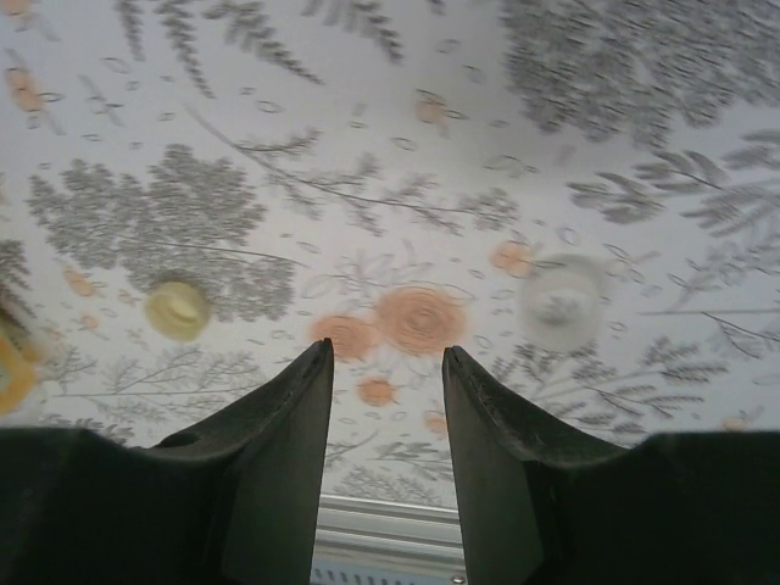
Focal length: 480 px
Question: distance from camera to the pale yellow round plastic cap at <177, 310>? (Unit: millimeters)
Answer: Around 242 millimeters.

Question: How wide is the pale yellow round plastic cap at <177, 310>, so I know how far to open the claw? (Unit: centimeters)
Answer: Close to 3.0 centimeters.

